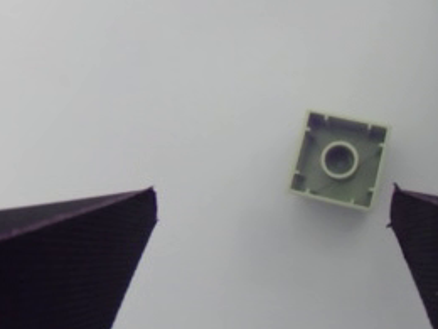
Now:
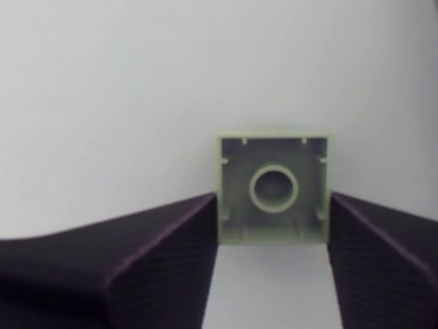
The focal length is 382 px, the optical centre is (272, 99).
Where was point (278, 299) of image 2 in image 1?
[338, 270]
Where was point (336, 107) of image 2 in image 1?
[404, 112]
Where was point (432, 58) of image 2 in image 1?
out of view
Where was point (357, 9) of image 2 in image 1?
[426, 41]
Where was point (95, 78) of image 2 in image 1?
[222, 73]
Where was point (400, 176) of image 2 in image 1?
out of view
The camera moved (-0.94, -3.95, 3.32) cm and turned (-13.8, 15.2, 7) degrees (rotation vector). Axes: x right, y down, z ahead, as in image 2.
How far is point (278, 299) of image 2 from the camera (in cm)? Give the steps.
In image 1: (338, 270)
Lens distortion: too large to triangulate
Depth ≈ 12.3 cm
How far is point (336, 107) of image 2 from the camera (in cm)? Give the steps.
In image 1: (404, 112)
Lens distortion: too large to triangulate
Depth ≈ 12.6 cm
